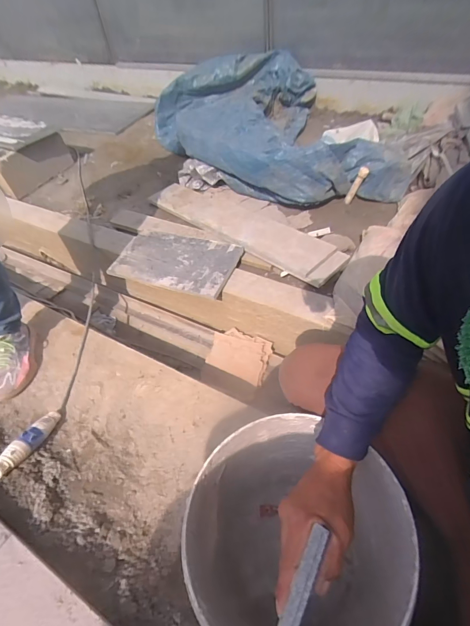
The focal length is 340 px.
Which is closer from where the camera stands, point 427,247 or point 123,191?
point 427,247

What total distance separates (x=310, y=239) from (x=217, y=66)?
164.3 cm

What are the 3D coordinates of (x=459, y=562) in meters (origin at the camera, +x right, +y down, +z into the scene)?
(0.288, 0.320, 0.443)

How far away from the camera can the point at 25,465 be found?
0.802m

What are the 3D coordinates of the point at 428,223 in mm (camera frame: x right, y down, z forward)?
(160, -74, 285)

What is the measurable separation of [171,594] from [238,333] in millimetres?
738

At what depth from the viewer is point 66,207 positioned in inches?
64.05

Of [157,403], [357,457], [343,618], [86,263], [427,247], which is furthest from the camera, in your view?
[86,263]

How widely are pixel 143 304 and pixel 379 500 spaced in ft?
3.688

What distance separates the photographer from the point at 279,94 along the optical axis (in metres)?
2.057

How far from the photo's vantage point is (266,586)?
65.9 cm

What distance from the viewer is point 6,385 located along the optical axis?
37.70 inches

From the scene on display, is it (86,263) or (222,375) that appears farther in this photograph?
(86,263)

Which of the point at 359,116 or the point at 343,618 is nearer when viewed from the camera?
the point at 343,618

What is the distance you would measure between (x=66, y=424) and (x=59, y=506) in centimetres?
22.5

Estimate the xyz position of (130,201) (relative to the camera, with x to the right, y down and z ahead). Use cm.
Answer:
(-48.7, -51.8, 160.0)

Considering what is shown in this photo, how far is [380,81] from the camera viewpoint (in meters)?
2.010

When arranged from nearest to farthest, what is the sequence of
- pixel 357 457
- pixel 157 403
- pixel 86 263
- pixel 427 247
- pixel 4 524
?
pixel 427 247, pixel 357 457, pixel 4 524, pixel 157 403, pixel 86 263

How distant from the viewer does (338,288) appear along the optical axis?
106.3 centimetres

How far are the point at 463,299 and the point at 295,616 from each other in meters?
0.344

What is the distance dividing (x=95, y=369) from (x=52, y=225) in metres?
0.801

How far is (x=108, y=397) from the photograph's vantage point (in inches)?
37.87

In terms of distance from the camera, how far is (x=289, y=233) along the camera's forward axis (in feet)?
4.026
